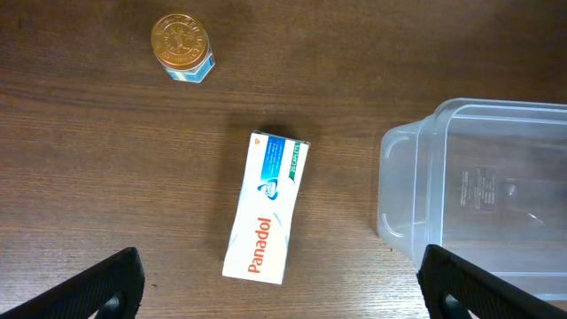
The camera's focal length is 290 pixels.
closest to lens, the spot at pixel [537, 225] or the gold lid ... gold lid
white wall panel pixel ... Not in view
depth at the box at [268, 206] (millimeters) ... 234
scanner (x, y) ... Not in frame
